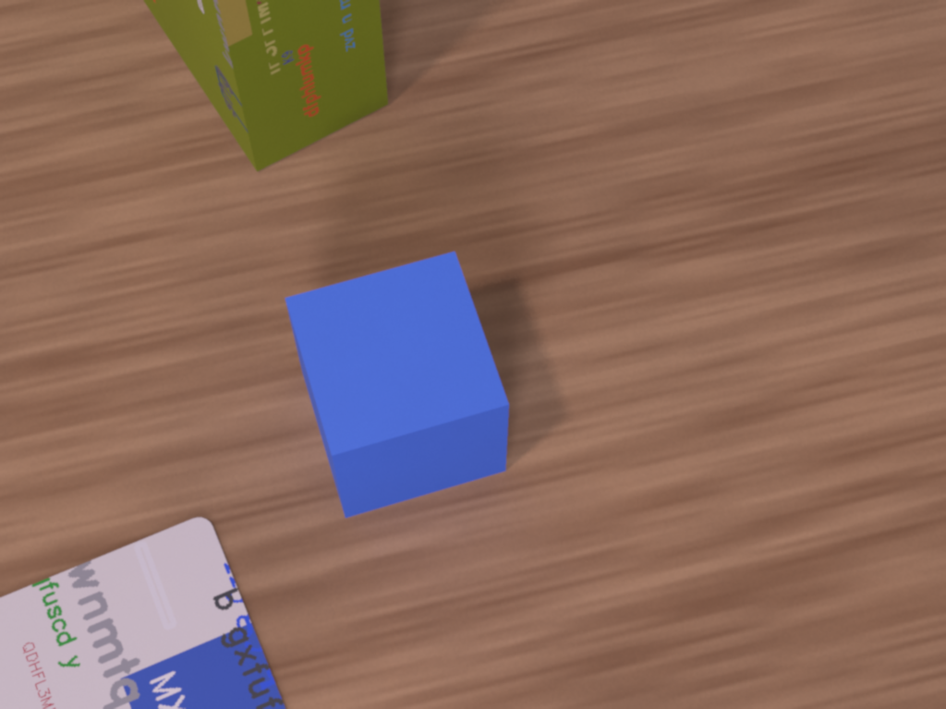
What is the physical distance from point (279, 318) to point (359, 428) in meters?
0.058

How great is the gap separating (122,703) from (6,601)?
3.3 cm

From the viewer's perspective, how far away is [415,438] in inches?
11.90

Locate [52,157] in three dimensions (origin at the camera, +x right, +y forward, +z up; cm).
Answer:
(-9.7, 36.6, 4.6)

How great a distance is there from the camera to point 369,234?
358 mm

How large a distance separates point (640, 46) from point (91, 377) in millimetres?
150

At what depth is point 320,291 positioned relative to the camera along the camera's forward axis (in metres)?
0.312

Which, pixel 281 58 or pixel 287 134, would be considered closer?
pixel 281 58

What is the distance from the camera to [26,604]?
0.320 metres

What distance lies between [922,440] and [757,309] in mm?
45

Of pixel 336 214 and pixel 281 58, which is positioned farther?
pixel 336 214

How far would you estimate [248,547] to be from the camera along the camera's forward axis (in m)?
0.326

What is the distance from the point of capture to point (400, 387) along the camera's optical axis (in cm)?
30.3

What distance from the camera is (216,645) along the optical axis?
1.037 ft

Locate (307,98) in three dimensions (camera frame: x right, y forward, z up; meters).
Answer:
(-0.037, 0.351, 0.057)

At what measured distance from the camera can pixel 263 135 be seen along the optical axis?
353mm
